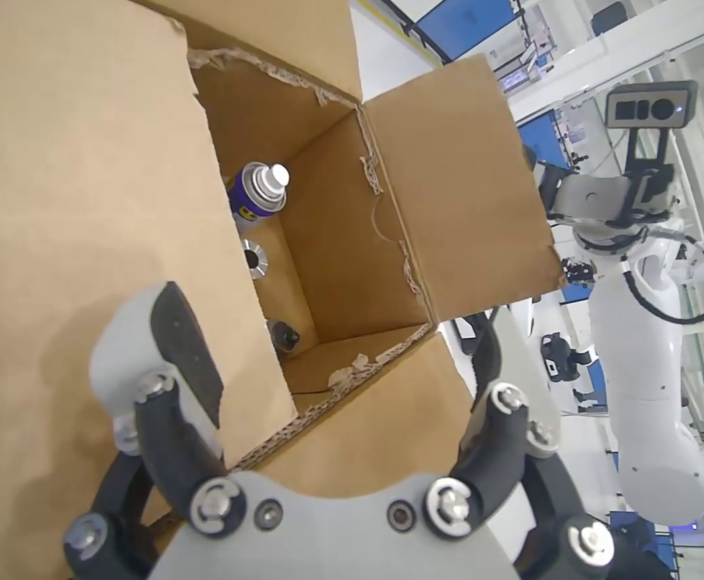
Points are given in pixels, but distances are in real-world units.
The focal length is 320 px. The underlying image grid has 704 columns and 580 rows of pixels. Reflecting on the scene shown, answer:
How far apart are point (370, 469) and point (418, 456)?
0.172 feet

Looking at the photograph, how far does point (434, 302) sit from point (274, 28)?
0.844ft

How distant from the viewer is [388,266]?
322 mm

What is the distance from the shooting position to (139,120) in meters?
0.135

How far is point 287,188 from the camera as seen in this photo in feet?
1.219

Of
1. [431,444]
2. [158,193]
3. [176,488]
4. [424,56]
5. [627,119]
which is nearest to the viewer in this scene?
[176,488]

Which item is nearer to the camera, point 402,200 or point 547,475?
point 547,475

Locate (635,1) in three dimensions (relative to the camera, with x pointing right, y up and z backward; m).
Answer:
(4.484, 4.556, -4.561)

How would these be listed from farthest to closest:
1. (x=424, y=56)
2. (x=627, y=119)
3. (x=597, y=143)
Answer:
(x=597, y=143), (x=424, y=56), (x=627, y=119)

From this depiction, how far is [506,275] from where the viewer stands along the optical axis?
11.73 inches

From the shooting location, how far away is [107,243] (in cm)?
11.7

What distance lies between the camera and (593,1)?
490.5 centimetres

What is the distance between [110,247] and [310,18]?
242mm

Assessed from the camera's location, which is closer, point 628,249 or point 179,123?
point 179,123

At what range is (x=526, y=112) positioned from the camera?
226.07 inches

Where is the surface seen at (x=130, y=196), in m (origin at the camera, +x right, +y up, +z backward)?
(-0.094, 0.040, -0.127)

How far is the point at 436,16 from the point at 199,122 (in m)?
4.316

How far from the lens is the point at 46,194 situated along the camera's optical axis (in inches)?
4.07

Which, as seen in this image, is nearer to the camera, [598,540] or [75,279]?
[598,540]

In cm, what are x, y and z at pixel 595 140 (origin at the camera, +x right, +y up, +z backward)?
(471.8, 290.9, -613.9)

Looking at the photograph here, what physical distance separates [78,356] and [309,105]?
0.814 feet

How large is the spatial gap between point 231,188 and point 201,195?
0.101 meters

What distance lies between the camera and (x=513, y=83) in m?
5.312
